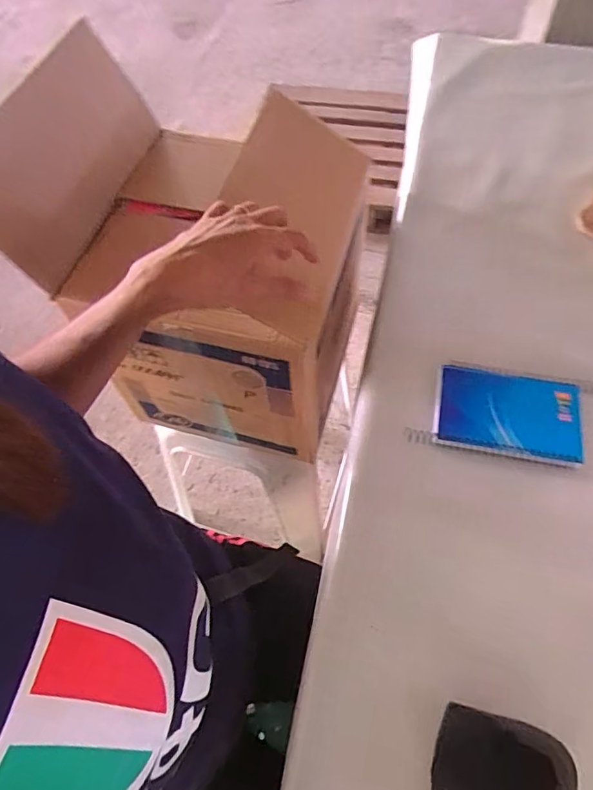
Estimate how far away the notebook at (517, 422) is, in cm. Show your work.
Edges: (436, 404), (582, 427)
Physical span: about 14.1 cm
Span in the image = sqrt((582 - 436)^2 + (427 - 404)^2) = 148 px
Focal length: about 510 px
Depth = focal length * physical span / span in the image = 510 * 14.1 / 148 = 48.6 cm
